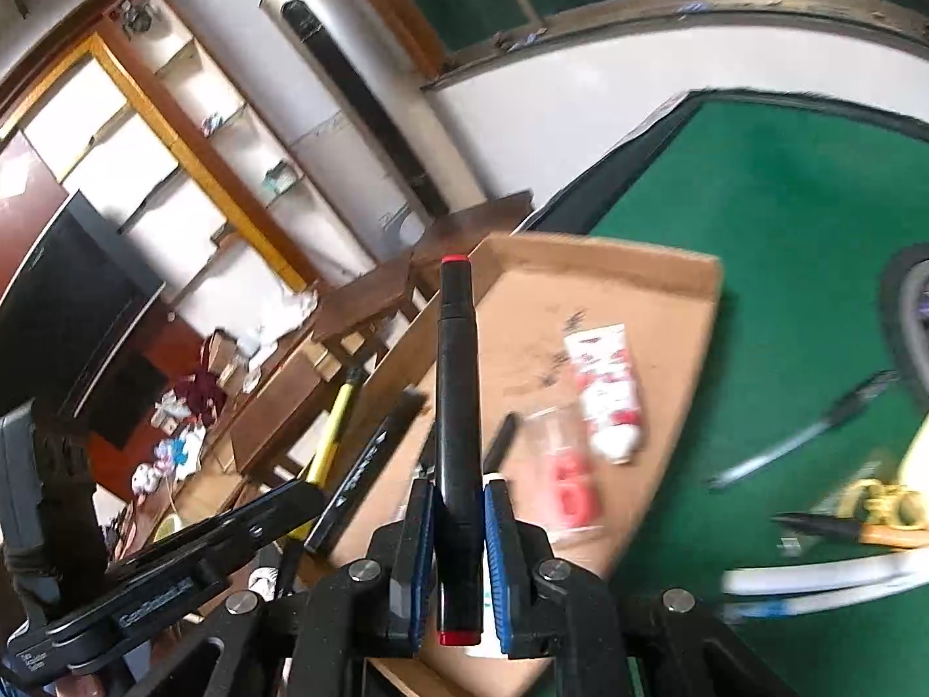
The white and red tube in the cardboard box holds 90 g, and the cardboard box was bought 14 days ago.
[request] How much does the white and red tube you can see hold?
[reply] 90 g
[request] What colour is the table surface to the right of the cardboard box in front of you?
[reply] Green
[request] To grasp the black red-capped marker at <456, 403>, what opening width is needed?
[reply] Somewhere near 1.4 cm.
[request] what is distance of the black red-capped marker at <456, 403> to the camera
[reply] Roughly 12.9 cm.
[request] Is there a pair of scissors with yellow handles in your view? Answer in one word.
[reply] Yes
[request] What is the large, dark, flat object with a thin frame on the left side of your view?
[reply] It is a flat-screen television or monitor.
